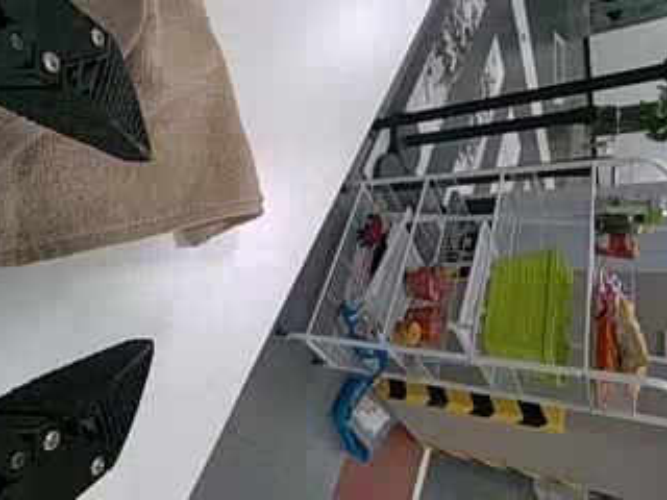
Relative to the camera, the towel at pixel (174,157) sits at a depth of 243 millimeters.
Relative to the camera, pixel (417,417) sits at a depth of 2241 millimeters.
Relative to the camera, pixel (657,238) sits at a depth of 1829 millimeters.
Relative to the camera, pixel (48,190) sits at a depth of 201 millimeters.
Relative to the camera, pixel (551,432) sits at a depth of 1789 millimeters.
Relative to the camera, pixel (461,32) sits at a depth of 3155 millimeters.
